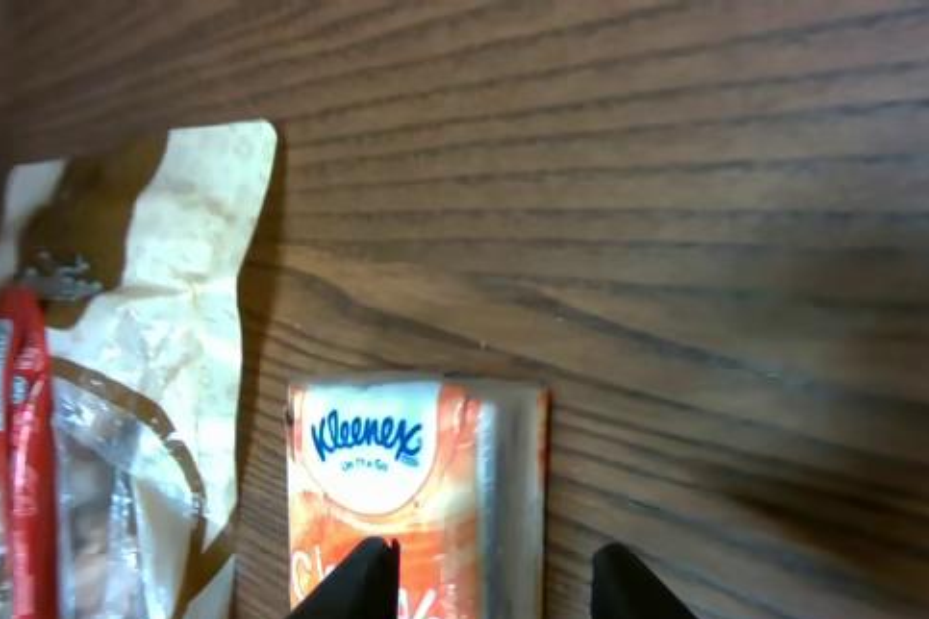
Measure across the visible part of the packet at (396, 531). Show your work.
True size: about 5.2 cm
Edges: (289, 529), (541, 536)
Size in the image = sqrt((541 - 289)^2 + (536 - 529)^2) = 252 px
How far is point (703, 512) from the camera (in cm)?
11.4
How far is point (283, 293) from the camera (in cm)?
16.8
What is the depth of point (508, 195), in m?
0.132
